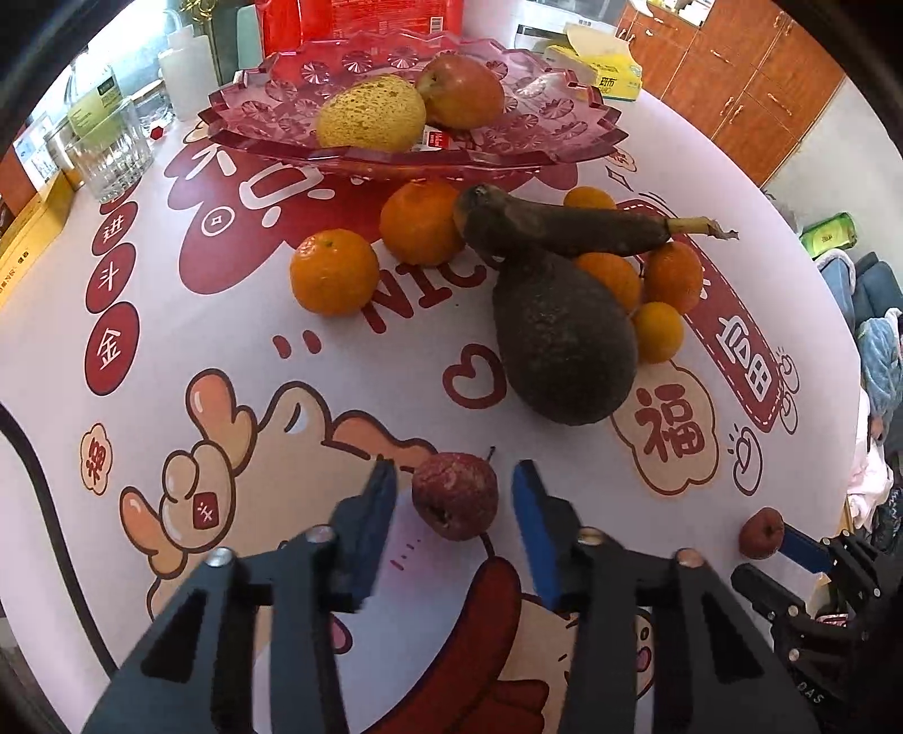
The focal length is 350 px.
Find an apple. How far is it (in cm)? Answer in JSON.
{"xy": [452, 488], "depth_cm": 11.0}
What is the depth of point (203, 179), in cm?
18.5
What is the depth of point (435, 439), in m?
0.14
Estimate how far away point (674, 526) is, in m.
0.14
